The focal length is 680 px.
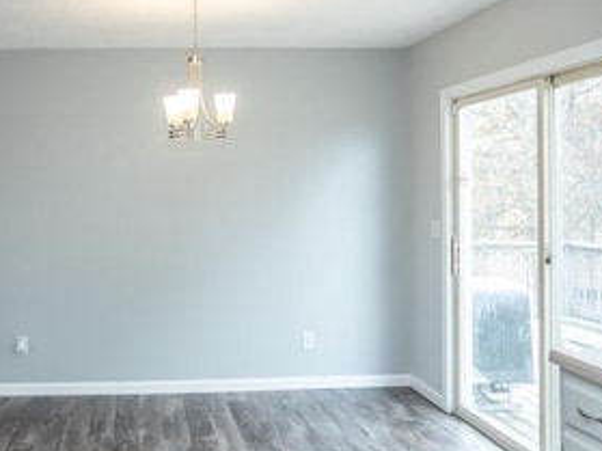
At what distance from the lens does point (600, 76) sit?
3.36 m

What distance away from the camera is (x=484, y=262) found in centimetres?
450

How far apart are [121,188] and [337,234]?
1604mm

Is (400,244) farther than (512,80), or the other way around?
(400,244)

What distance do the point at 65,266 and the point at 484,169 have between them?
2.85 meters

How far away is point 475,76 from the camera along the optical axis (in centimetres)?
424

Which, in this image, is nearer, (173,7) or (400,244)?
(173,7)

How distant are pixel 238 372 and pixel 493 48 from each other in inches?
108

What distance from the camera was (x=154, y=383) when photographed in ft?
15.9

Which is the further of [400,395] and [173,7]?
[400,395]

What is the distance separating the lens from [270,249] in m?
5.00

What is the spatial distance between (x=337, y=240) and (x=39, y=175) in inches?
86.9

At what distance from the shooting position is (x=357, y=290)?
17.0 ft

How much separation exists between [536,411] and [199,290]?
2.20 m

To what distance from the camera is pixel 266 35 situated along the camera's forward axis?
449 centimetres

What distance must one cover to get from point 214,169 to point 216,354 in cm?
134

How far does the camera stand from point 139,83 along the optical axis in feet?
15.5

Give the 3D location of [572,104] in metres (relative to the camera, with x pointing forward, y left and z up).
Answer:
(3.59, -1.28, 0.60)

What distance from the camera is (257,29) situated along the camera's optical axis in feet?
14.1

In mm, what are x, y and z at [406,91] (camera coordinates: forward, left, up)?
(5186, -745, 994)

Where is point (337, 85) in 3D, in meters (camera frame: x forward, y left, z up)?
(5.07, -0.25, 1.04)
